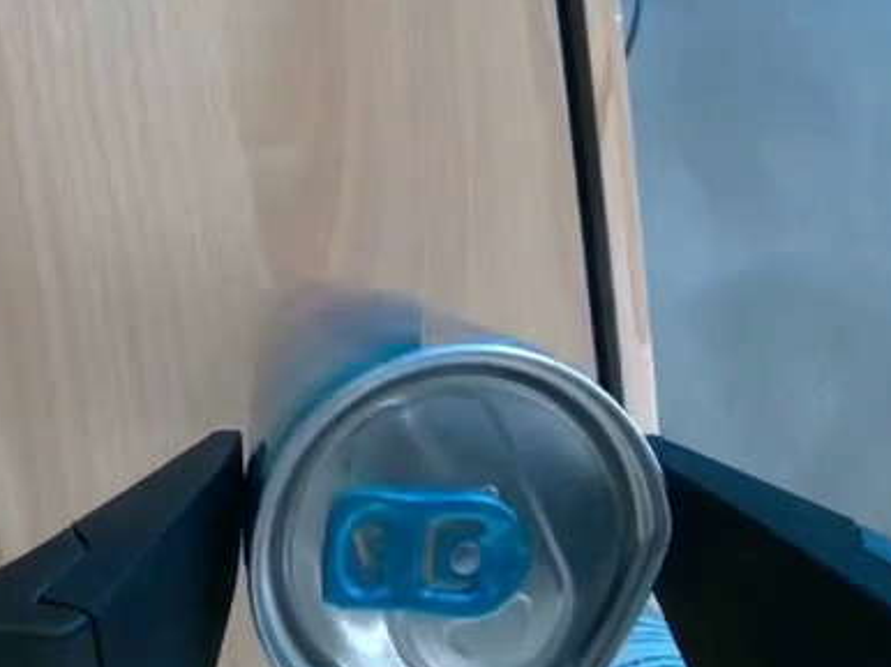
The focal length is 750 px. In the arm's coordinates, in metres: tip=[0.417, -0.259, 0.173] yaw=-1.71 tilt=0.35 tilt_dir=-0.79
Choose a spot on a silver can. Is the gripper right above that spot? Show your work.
Silver can: pixel (458, 529)
Where the gripper would land: (457, 464)
Gap right in the image ≈ -0.008 m
Gap up in the image ≈ -0.001 m
Image right, in the arm's axes = (cos(yaw), sin(yaw)) = (cos(-1.71), sin(-1.71)) = (-0.139, -0.990)
Image up, in the arm's axes = (-sin(yaw), cos(yaw)) = (0.990, -0.139)
Move = gap right · image right + gap up · image up = -0.008 · (-0.139, -0.990) + (-0.001) · (0.990, -0.139) = (0.000, 0.008) m
Goal = tip + move = (0.417, -0.259) + (0.000, 0.008) = (0.417, -0.251) m
Distance to move = √(0.000² + 0.008²) = 0.008 m
Lined up (within 0.02 m)? 0.008 < 0.02, so yes
